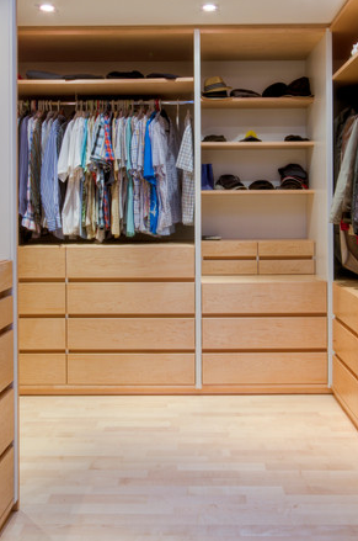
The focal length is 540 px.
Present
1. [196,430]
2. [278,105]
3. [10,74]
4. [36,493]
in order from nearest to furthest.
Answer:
1. [10,74]
2. [36,493]
3. [196,430]
4. [278,105]

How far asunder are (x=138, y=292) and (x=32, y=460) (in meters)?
1.11

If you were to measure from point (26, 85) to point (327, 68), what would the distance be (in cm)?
184

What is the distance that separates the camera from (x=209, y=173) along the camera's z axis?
141 inches

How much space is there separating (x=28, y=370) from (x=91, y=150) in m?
1.38

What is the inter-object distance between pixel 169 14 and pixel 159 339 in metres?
1.90

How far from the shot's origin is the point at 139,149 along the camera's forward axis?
10.4 feet

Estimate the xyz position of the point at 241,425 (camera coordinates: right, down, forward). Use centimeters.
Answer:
(33, 79, 294)

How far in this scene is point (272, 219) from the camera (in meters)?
3.75

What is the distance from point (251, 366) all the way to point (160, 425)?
72 cm

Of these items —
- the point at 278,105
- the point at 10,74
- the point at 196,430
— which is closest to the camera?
the point at 10,74

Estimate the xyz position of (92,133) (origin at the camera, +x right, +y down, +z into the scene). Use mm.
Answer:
(-511, -826, 3153)

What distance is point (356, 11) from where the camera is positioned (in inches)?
108

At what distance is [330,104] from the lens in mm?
3050

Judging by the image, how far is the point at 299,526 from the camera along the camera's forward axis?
2029mm

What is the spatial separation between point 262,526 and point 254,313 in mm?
1449

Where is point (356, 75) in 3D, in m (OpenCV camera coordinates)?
(1.03, -1.13, 2.99)

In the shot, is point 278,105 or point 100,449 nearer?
point 100,449

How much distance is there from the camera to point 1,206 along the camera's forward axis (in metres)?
1.98

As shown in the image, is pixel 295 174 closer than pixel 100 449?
No

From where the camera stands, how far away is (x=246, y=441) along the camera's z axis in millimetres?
2741

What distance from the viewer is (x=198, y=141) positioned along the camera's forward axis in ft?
10.5

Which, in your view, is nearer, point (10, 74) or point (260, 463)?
point (10, 74)
